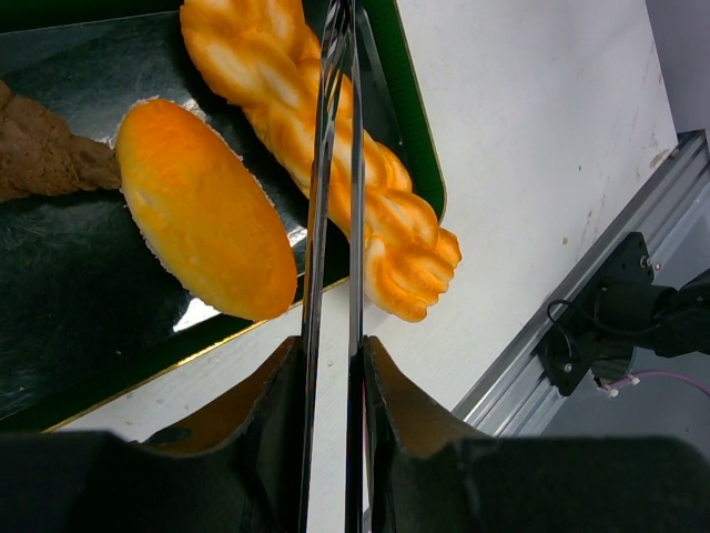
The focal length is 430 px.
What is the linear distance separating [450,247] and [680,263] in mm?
437

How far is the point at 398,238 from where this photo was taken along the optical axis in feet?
0.87

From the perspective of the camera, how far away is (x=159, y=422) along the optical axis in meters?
0.24

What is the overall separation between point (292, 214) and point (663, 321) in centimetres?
33.5

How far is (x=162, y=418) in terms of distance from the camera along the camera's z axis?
0.24m

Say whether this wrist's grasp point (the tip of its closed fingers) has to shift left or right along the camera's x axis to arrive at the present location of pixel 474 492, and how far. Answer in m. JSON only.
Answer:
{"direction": "right", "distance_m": 0.018}

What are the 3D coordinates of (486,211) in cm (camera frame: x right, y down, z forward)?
(10.6, -5.0, 36.7)

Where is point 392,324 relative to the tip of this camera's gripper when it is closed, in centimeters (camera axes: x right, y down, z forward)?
(3.1, 1.7, 17.6)

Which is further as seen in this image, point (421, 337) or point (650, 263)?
point (650, 263)

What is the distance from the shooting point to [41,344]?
0.21 m

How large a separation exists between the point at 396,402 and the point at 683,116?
0.66 metres

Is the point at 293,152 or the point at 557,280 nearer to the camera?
the point at 293,152

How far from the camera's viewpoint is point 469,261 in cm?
36.2

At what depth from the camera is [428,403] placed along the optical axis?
0.302 ft

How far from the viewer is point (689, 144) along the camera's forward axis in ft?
1.80

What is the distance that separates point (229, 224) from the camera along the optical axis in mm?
199

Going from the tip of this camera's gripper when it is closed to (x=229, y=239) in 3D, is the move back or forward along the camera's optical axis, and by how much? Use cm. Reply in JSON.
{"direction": "forward", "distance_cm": 5.2}

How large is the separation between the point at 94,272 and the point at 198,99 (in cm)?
10.8

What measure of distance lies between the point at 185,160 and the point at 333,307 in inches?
5.66

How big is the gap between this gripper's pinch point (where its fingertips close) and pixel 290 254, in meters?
0.08

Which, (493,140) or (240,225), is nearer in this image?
(240,225)

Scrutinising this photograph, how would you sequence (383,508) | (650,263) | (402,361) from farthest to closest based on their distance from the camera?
(650,263) > (402,361) > (383,508)

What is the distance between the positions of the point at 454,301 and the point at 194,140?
23.9cm

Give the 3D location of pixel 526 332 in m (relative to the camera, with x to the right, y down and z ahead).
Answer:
(0.156, 0.059, 0.409)

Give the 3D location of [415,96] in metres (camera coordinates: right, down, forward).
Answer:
(0.036, -0.117, 0.292)

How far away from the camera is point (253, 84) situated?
22.5 cm

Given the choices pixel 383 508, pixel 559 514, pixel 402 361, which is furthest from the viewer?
pixel 402 361
